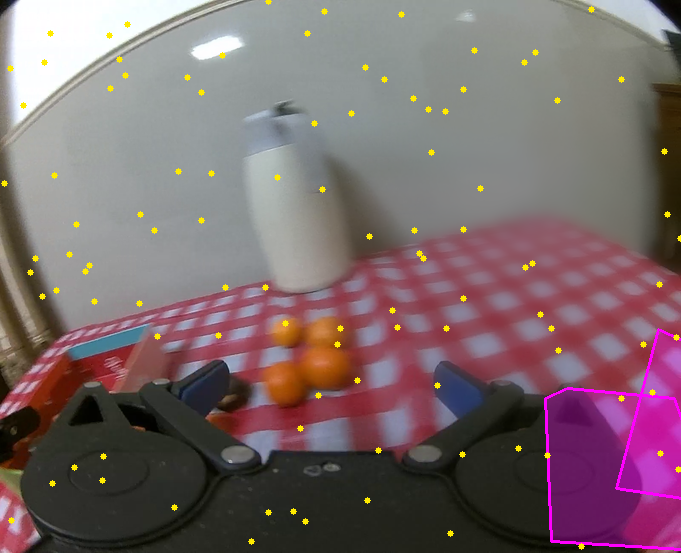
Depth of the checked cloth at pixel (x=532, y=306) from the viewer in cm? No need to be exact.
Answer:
29 cm
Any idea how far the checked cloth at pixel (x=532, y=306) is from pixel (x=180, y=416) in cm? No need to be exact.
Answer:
34 cm
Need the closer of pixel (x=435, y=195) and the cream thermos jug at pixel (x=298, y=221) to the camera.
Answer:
the cream thermos jug at pixel (x=298, y=221)
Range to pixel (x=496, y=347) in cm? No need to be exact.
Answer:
26 cm
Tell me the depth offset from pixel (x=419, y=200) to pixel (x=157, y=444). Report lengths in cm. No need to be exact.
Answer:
-49 cm
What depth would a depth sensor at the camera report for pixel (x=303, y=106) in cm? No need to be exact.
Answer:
47 cm
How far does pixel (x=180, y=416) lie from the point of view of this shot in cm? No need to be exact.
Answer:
7 cm
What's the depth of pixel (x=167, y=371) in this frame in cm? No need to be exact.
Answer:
35 cm
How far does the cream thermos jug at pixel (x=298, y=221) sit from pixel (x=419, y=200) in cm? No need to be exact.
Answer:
25 cm
